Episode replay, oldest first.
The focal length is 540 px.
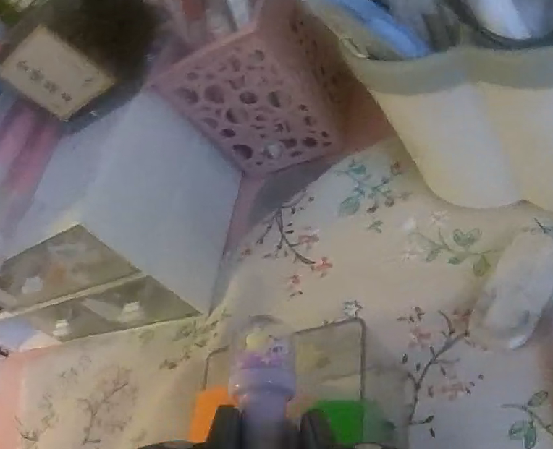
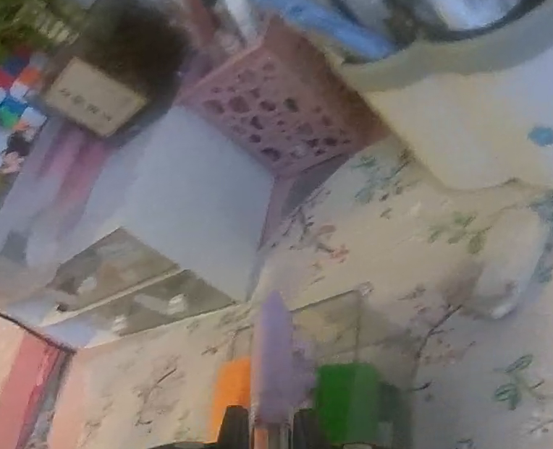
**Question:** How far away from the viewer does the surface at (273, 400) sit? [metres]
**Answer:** approx. 0.135m

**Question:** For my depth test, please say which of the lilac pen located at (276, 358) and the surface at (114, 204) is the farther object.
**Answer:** the surface at (114, 204)

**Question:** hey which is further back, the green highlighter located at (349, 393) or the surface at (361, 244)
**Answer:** the surface at (361, 244)

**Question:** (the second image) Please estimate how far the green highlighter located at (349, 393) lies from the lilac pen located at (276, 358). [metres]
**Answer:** approx. 0.060m

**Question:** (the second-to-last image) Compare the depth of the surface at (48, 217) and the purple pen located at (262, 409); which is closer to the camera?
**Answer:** the purple pen located at (262, 409)

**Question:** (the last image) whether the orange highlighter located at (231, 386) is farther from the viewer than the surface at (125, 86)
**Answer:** no

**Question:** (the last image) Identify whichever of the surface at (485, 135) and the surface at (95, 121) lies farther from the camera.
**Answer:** the surface at (95, 121)

